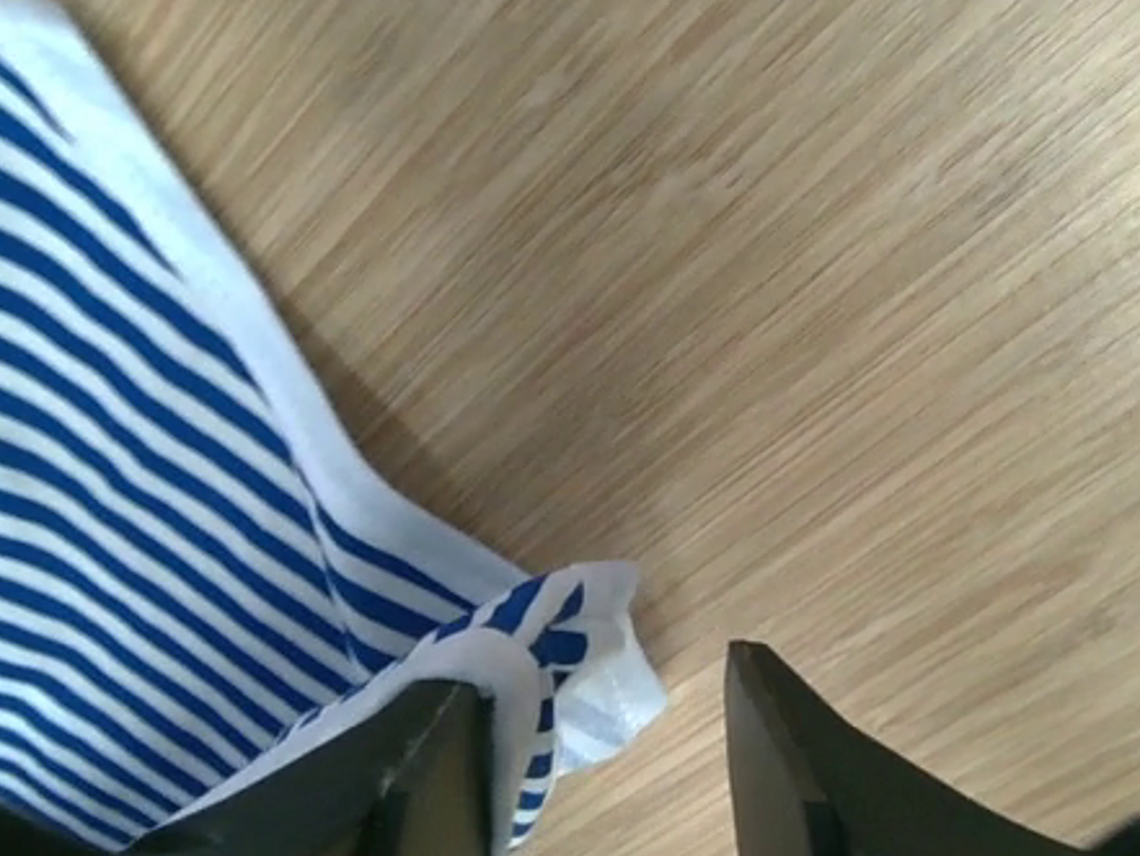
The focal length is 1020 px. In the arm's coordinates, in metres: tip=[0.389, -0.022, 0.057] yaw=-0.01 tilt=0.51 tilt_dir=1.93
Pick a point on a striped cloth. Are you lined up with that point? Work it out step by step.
Striped cloth: at (112, 572)
Going straight down, the gripper lands at: (659, 551)
Error right in the picture ~ -0.114 m
Error up in the picture ~ -0.013 m
Picture right, in the arm's axes = (cos(yaw), sin(yaw)) = (cos(-0.01), sin(-0.01)) = (1.000, -0.010)
Picture up, in the arm's axes = (-sin(yaw), cos(yaw)) = (0.010, 1.000)
Move = error right * picture right + error up * picture up = -0.114 * (1.000, -0.010) + (-0.013) * (0.010, 1.000) = (-0.114, -0.012) m
New position = tip + move = (0.389, -0.022) + (-0.114, -0.012) = (0.275, -0.034) m
Distance to move = sqrt((-0.114)**2 + (-0.012)**2) = 0.115 m
Lined up (within 0.02 m)? 0.115 >= 0.02, so no
